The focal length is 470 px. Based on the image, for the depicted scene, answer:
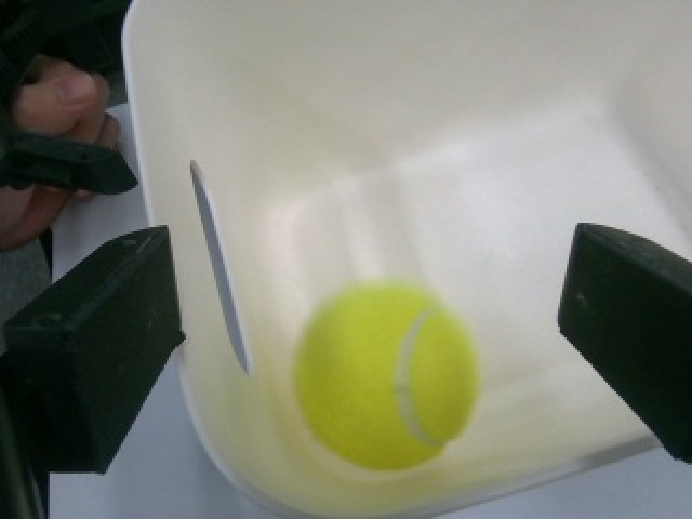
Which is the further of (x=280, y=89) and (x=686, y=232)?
(x=686, y=232)

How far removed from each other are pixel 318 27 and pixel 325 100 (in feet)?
0.13

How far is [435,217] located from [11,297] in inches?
43.56

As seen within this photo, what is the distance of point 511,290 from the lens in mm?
252

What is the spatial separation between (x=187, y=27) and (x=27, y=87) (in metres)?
0.10

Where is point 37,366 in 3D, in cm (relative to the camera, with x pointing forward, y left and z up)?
(6.3, 4.2, -1.5)

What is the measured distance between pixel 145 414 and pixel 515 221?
0.23 metres

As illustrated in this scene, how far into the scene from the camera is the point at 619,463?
217 millimetres

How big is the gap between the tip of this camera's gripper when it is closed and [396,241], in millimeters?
157

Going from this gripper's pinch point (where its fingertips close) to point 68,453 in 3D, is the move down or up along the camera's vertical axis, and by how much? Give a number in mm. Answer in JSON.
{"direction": "down", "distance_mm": 22}

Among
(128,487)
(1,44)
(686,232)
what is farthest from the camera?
(686,232)

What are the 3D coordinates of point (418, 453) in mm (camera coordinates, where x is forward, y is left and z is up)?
(213, -33, -88)

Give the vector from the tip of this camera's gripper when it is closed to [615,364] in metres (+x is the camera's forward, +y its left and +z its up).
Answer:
(-0.024, -0.044, -0.013)

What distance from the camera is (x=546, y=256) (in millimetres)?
258

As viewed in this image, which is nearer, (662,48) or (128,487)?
(128,487)

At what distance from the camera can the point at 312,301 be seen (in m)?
0.26

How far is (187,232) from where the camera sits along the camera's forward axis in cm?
14.4

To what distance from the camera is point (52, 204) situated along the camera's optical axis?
288 mm

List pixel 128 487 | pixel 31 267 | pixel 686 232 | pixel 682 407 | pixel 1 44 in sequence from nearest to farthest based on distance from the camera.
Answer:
pixel 682 407
pixel 1 44
pixel 128 487
pixel 686 232
pixel 31 267

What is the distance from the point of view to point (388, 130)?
10.64 inches

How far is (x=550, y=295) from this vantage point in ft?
0.82

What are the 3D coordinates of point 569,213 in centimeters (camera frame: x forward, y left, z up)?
(26.8, -12.7, 2.6)

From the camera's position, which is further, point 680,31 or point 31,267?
point 31,267

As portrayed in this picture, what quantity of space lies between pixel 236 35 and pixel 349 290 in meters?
0.14

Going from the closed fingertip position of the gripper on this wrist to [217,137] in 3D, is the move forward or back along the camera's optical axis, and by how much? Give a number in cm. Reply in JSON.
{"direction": "forward", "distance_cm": 9.0}

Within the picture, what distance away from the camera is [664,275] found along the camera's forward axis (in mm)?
76

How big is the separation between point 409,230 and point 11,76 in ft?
0.68
